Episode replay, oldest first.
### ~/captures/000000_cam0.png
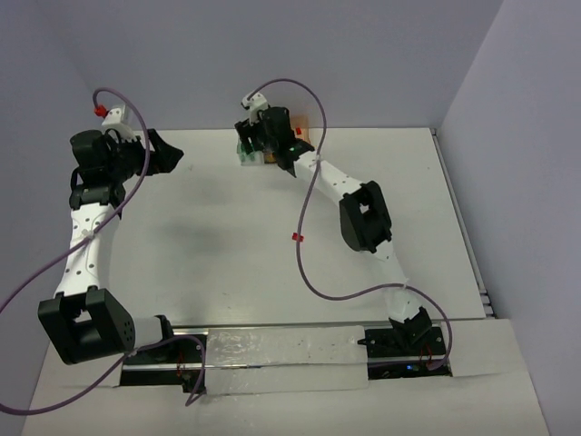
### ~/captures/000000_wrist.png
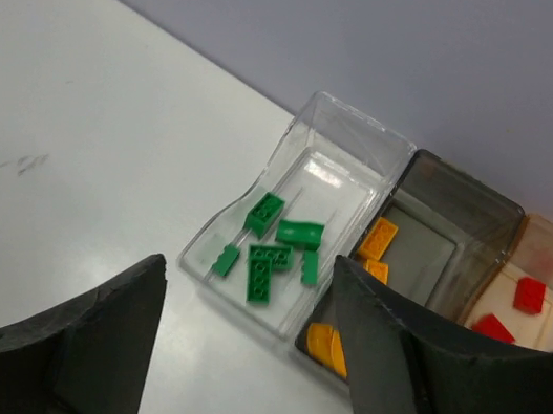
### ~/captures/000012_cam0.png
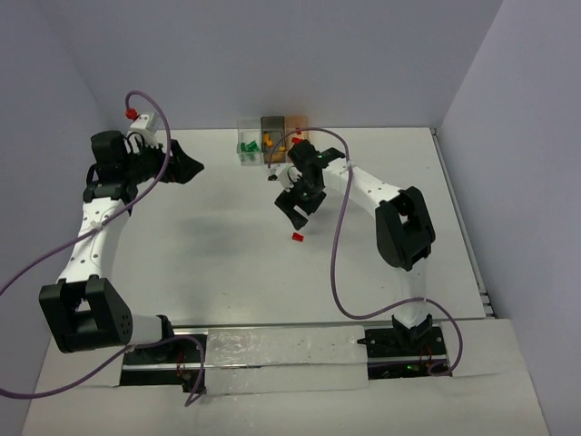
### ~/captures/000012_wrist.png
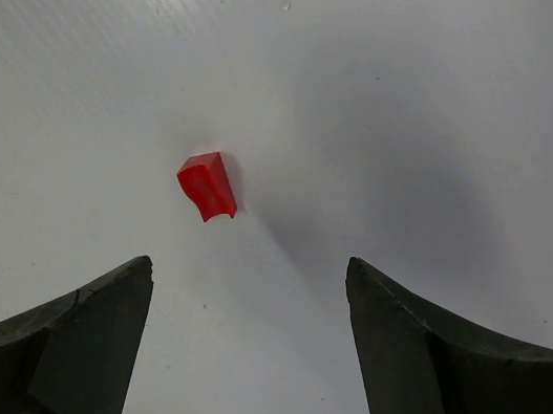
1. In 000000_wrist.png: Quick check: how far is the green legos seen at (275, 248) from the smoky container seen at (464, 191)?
Approximately 5.4 inches
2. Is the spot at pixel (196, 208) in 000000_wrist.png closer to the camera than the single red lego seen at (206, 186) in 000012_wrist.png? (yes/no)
No
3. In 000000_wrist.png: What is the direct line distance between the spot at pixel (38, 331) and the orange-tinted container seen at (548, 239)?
Approximately 11.9 inches
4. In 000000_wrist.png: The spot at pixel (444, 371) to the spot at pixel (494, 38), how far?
Approximately 8.2 inches
